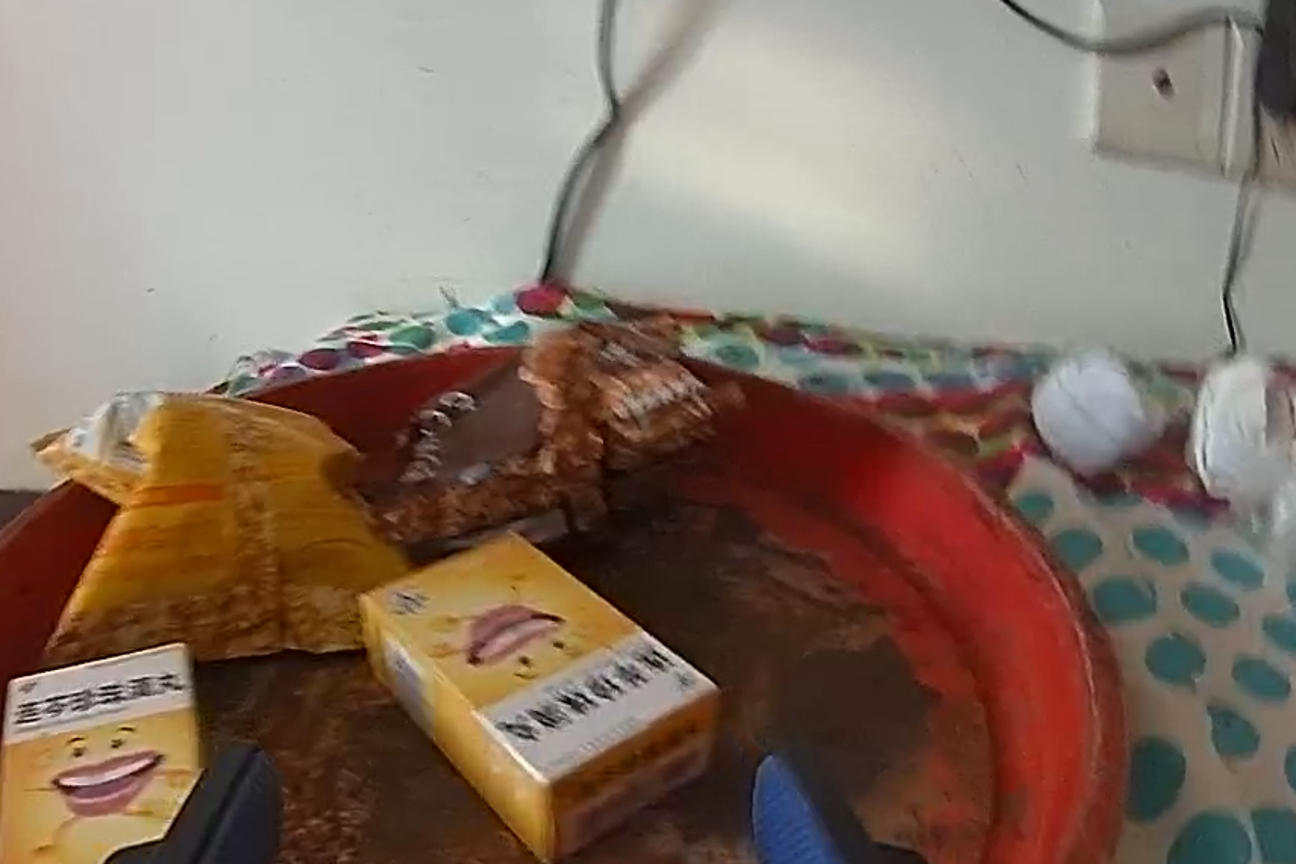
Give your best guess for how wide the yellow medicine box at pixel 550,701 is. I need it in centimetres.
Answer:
5.6
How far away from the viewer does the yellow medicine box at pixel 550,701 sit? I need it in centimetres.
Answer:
21.0
